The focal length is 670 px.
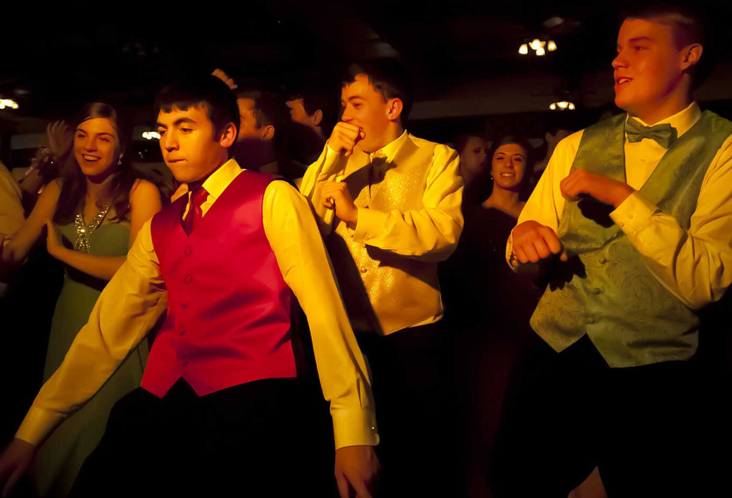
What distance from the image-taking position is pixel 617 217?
4.56 ft

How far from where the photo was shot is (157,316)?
168 centimetres

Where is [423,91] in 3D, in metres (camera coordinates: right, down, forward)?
(0.17, -0.47, 2.04)

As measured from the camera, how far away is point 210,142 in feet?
5.32

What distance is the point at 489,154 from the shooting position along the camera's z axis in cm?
196

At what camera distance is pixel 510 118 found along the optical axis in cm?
192

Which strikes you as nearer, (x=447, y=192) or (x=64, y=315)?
(x=447, y=192)

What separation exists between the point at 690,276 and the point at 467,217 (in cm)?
70

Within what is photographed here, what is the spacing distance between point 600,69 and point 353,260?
840 millimetres

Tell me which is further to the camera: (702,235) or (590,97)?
(590,97)

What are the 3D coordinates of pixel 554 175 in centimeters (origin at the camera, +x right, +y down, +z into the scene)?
(45, -17, 161)

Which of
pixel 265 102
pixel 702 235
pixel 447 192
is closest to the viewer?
pixel 702 235

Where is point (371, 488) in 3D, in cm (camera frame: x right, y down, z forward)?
(1, 48, 134)

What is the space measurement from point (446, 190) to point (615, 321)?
0.51 meters

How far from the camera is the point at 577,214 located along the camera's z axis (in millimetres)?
1553

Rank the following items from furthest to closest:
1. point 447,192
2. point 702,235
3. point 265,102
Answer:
point 265,102 → point 447,192 → point 702,235

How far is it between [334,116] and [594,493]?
1.23m

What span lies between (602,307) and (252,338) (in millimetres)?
766

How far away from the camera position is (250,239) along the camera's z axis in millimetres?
1517

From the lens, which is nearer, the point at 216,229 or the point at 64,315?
the point at 216,229

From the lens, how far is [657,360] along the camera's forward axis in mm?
1434

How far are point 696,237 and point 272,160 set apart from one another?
116 cm

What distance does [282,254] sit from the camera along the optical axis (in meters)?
1.50
